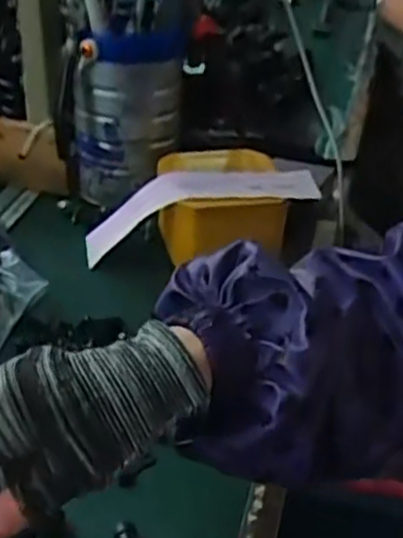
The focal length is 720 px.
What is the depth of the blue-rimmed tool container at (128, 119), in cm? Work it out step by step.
Edge pixels: (122, 34), (114, 207)
Physical size ~ 16.5 cm
Size in pixels = sqrt((122 - 114)**2 + (207 - 34)**2) = 173 px
Distance = focal length * physical size / size in pixels = 720 * 16.5 / 173 = 68.7 cm
